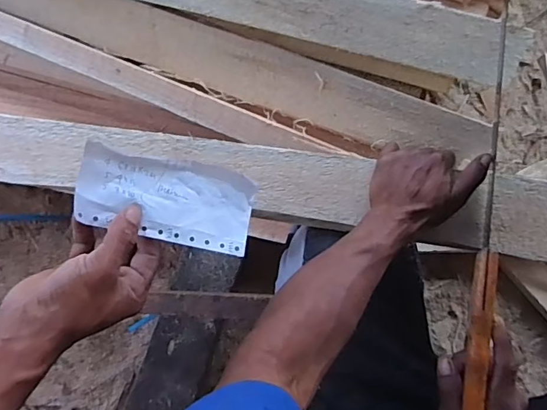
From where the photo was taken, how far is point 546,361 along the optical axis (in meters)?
0.776

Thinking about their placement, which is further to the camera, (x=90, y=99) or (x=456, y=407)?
(x=90, y=99)

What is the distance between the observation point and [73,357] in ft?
2.489

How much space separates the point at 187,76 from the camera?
2.428 ft

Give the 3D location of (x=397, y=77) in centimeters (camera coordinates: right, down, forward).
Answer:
(19.4, -19.9, 74.3)

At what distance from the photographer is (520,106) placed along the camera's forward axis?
0.880 metres

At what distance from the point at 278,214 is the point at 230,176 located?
202 millimetres

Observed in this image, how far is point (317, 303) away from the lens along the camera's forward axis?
0.416 metres

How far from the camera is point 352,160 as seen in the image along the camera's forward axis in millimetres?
572

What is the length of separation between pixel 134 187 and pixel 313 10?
0.446 m

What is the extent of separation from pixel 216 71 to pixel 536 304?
640 mm

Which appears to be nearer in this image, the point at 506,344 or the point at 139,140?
the point at 506,344

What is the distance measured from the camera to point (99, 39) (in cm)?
72.1

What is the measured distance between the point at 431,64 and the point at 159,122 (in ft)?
1.451

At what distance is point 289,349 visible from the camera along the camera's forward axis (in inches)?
15.20

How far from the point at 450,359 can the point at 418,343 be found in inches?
3.89

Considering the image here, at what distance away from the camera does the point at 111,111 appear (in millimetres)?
793

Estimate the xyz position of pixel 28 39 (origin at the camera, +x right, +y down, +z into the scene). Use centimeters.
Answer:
(-36.4, -24.5, 69.6)

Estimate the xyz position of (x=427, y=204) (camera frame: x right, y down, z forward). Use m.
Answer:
(0.163, 0.000, 0.502)

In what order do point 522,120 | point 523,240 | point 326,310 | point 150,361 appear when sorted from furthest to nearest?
point 522,120 → point 150,361 → point 523,240 → point 326,310

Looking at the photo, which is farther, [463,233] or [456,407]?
[463,233]

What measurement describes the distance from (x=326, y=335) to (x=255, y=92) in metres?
0.438

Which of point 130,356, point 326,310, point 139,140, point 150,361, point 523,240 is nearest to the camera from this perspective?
point 326,310
